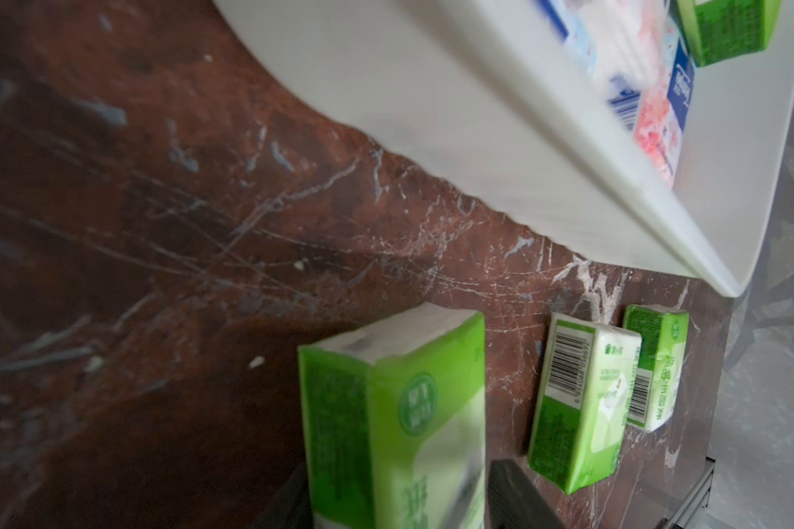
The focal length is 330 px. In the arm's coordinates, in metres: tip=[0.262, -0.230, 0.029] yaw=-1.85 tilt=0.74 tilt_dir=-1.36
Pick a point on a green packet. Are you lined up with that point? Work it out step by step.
Green packet: at (391, 379)
Where the gripper would land if lowered straight down: (408, 477)
Error right in the picture ≈ -0.018 m
Error up in the picture ≈ 0.038 m
Picture right, in the arm's axes = (cos(yaw), sin(yaw)) = (cos(-1.85), sin(-1.85)) = (-0.276, -0.961)
Picture up, in the arm's axes = (-sin(yaw), cos(yaw)) = (0.961, -0.276)
Move = error right · picture right + error up · picture up = -0.018 · (-0.276, -0.961) + 0.038 · (0.961, -0.276) = (0.041, 0.007) m
New position = tip + move = (0.262, -0.230) + (0.041, 0.007) = (0.303, -0.223) m
Distance to move = √(0.041² + 0.007²) = 0.042 m
Lined up (within 0.02 m)? 0.042 ≥ 0.02, so no
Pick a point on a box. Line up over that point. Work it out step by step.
Box: at (661, 324)
Where the gripper would land if lowered straight down: (408, 477)
Error right in the picture ≈ 0.199 m
Error up in the picture ≈ 0.012 m
Picture right, in the arm's axes = (cos(yaw), sin(yaw)) = (cos(-1.85), sin(-1.85)) = (-0.276, -0.961)
Picture up, in the arm's axes = (-sin(yaw), cos(yaw)) = (0.961, -0.276)
Move = error right · picture right + error up · picture up = 0.199 · (-0.276, -0.961) + 0.012 · (0.961, -0.276) = (-0.043, -0.195) m
New position = tip + move = (0.262, -0.230) + (-0.043, -0.195) = (0.219, -0.425) m
Distance to move = √((-0.043)² + (-0.195)²) = 0.200 m
Lined up before moving (within 0.02 m)? 0.200 ≥ 0.02, so no
